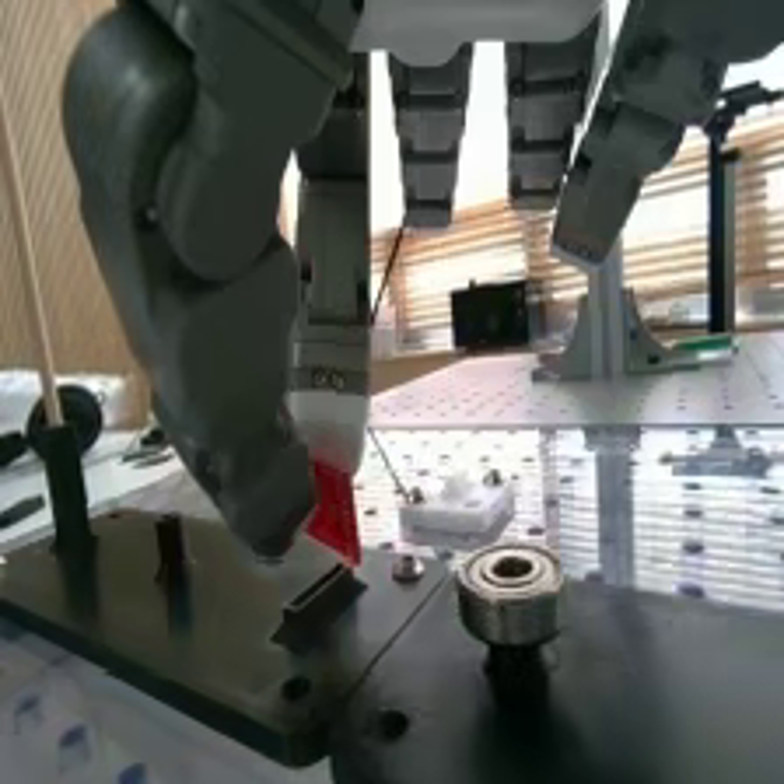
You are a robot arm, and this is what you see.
If you set aside whichever of the metal bearing at (x=509, y=593) and the wooden stick at (x=36, y=316) is farther from the camera, is the wooden stick at (x=36, y=316) what remains? Answer: no
Cutting a strip off one side of this photo to lose the metal bearing at (x=509, y=593) but keep the wooden stick at (x=36, y=316), which side should I cut, right or left? Answer: right
Moving at the same steady speed straight from the camera, which could the gripper reach first, the wooden stick at (x=36, y=316) or the metal bearing at (x=509, y=593)? Answer: the metal bearing
Working left-to-right across the frame, which of the wooden stick at (x=36, y=316) and the metal bearing at (x=509, y=593) gets handled last, the wooden stick at (x=36, y=316) or the metal bearing at (x=509, y=593)? Answer: the metal bearing
Reading the photo as a north-up map, which of the wooden stick at (x=36, y=316) or the metal bearing at (x=509, y=593) would you reach first when walking in from its northern edge? Answer: the wooden stick
